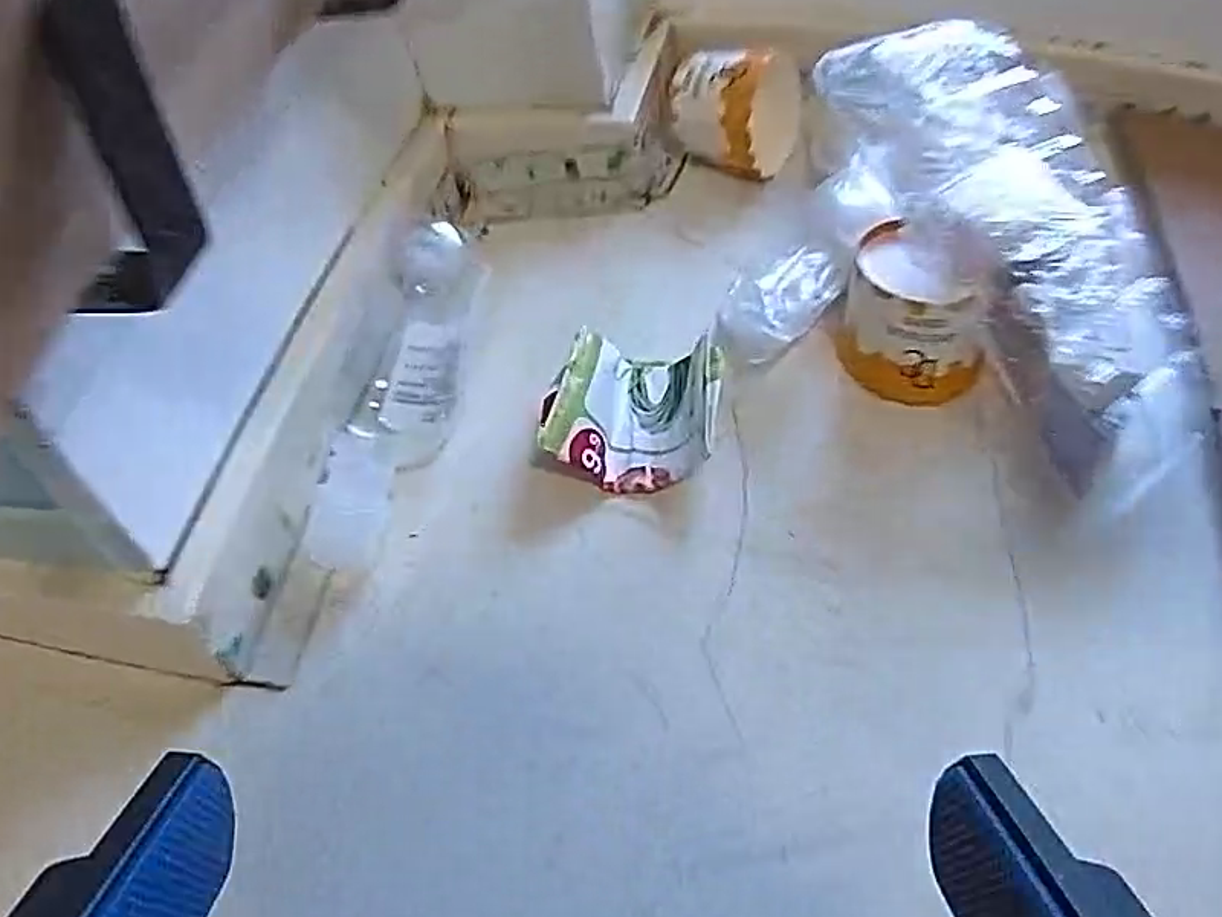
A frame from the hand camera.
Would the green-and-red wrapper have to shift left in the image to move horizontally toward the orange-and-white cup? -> No.
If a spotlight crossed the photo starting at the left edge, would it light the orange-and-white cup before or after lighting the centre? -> After.
